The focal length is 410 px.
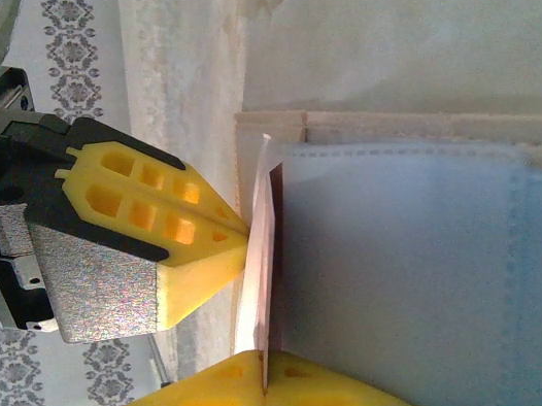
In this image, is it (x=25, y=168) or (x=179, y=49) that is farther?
(x=179, y=49)

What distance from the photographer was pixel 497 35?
55mm

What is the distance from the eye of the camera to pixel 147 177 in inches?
5.37

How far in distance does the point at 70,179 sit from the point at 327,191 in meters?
0.073

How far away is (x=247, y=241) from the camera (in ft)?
0.441

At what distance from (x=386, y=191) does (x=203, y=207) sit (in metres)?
0.075

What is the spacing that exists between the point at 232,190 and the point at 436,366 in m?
0.116

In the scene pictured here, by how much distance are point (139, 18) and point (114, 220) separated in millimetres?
326

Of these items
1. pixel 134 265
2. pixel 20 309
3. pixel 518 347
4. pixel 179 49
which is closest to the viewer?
pixel 518 347

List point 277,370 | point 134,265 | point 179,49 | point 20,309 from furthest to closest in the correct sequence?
point 179,49 → point 20,309 → point 134,265 → point 277,370

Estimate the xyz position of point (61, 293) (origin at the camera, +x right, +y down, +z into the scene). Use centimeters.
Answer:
(-6.1, 2.6, 11.5)

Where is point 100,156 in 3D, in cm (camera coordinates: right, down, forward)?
(-5.4, -1.5, 12.6)

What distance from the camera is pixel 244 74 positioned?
14.2 centimetres

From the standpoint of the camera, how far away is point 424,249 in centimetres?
6.7

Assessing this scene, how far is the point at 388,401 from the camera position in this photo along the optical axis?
6.7cm

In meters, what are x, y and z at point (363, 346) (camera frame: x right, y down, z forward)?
(0.019, 0.030, 0.084)

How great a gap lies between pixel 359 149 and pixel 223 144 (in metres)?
0.098

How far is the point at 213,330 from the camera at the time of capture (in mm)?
222

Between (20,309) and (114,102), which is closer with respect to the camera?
(20,309)

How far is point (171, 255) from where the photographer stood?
0.114 metres

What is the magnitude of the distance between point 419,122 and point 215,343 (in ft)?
0.615

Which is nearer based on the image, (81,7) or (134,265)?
(134,265)

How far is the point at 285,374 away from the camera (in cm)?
7.8
